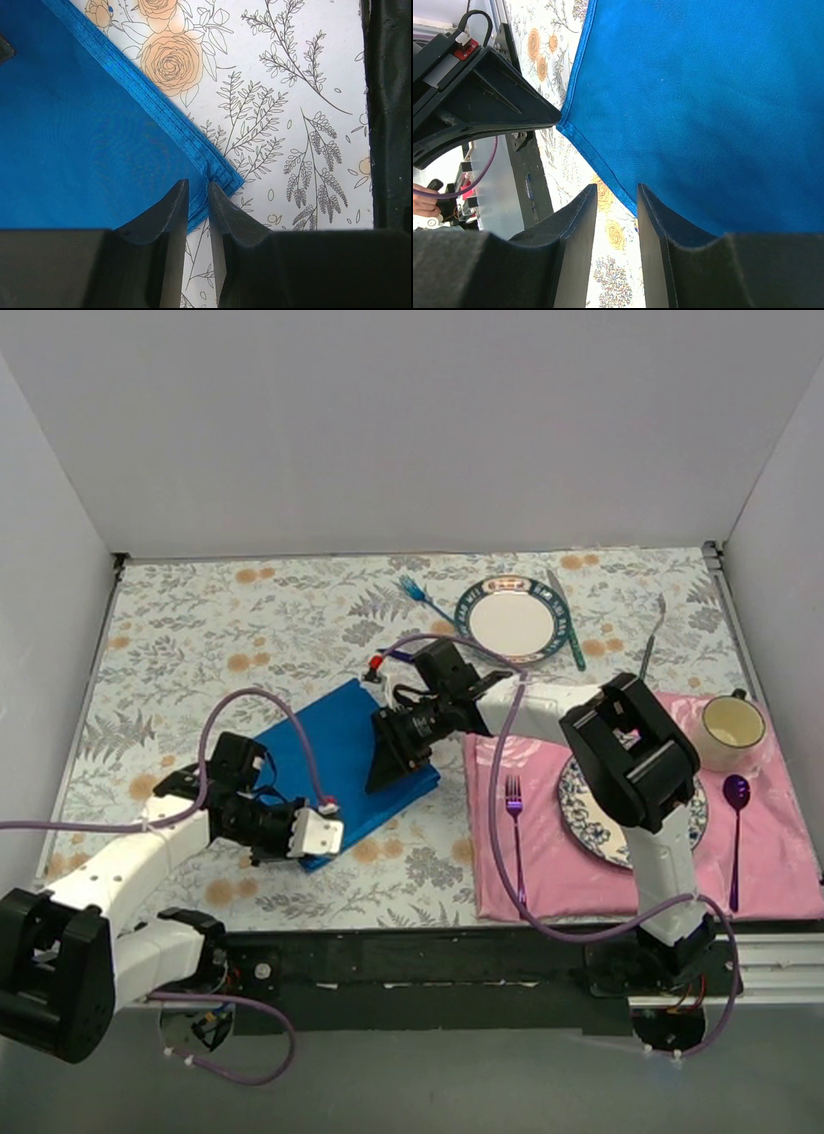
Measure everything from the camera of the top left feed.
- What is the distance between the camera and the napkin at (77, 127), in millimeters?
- 173 millimeters.
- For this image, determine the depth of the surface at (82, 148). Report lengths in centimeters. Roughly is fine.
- 18 centimeters.
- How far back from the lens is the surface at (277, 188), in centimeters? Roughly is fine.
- 17 centimeters.
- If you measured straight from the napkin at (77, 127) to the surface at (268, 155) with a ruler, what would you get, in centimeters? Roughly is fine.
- 13 centimeters.
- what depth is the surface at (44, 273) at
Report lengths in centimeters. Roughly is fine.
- 3 centimeters.
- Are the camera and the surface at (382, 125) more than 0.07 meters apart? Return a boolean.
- True
